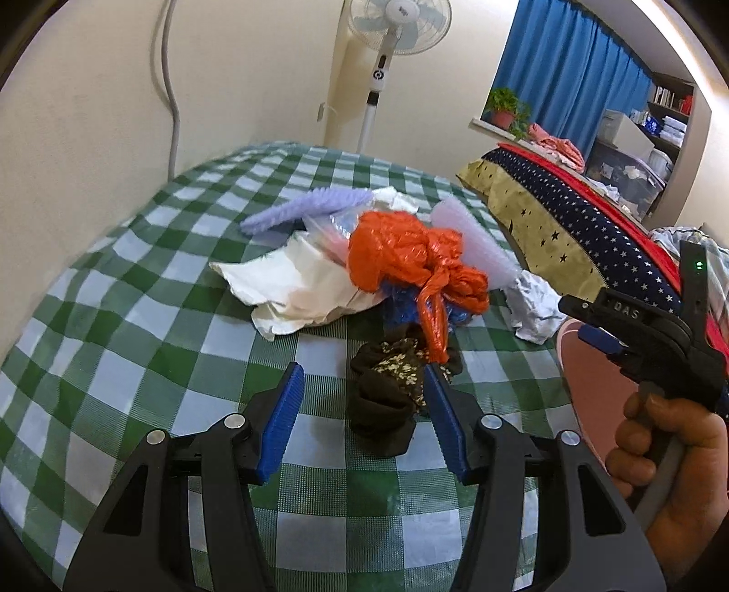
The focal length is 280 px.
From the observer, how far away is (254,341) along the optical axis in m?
0.169

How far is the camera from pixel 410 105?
3.948ft

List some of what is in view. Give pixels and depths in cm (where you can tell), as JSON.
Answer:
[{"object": "lilac strip", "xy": [305, 207], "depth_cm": 23.1}, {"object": "dark flowered cloth wad", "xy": [387, 387], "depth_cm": 12.9}, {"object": "standing fan", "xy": [391, 27]}, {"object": "orange plastic bag", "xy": [410, 259], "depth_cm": 15.9}, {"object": "green checked table", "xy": [136, 318], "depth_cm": 14.0}]

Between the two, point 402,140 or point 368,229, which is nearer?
point 368,229

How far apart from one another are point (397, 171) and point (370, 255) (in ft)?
1.275

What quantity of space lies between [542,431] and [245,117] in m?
0.642

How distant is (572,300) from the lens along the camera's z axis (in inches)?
7.91

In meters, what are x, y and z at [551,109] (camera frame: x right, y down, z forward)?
(1.497, -1.513, 1.485)

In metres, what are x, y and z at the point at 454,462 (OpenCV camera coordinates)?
(0.027, 0.049, 0.070)

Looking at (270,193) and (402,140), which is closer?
(270,193)

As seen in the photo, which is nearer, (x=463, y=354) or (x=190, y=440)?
(x=190, y=440)

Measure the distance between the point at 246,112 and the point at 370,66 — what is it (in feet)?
3.538

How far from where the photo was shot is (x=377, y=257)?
148mm

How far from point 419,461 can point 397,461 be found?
0.53 inches

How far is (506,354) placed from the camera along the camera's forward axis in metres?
0.209

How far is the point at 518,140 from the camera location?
4.112 feet

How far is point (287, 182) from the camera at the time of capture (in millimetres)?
359

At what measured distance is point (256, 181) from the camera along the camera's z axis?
1.092 ft
